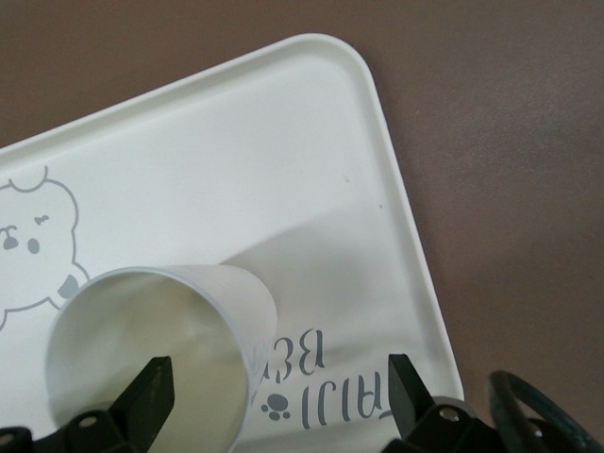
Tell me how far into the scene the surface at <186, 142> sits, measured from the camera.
It's about 20.6 centimetres away.

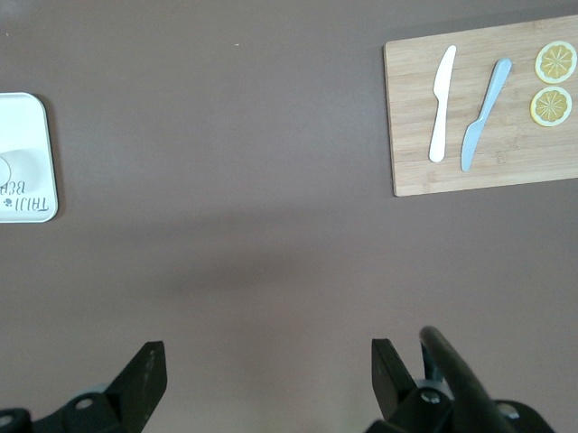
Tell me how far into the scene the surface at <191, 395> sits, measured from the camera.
It's about 66.0 centimetres away.

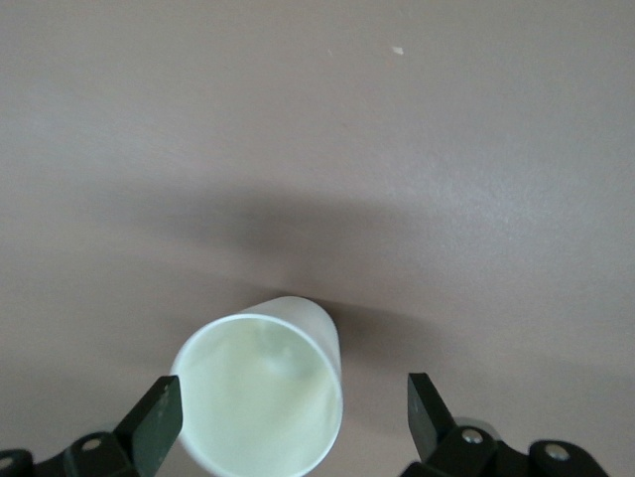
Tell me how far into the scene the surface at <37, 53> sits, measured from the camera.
It's about 25.5 centimetres away.

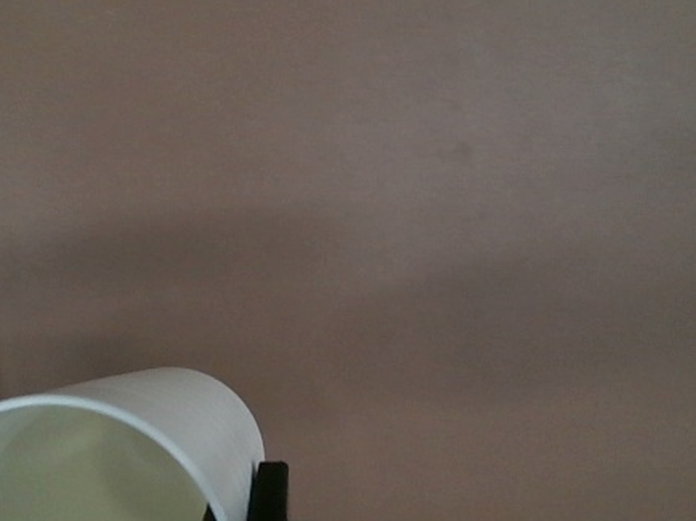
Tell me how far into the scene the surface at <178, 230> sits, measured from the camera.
It's about 31.4 centimetres away.

